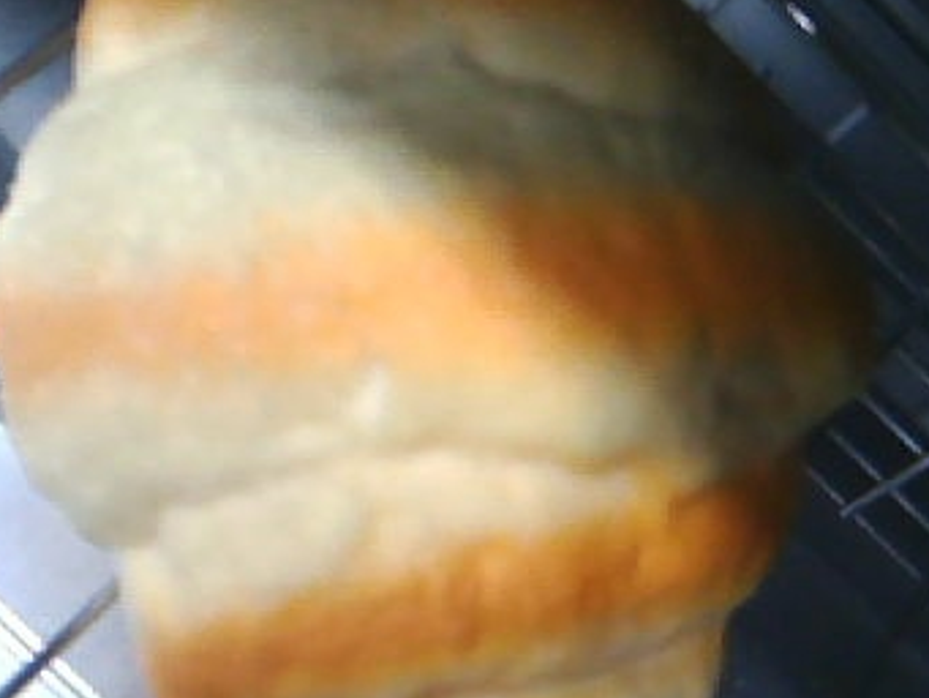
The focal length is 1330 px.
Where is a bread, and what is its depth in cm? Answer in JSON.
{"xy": [426, 317], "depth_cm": 9.9}
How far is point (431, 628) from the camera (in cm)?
10.2
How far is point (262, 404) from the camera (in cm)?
10.0
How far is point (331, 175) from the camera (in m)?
0.10
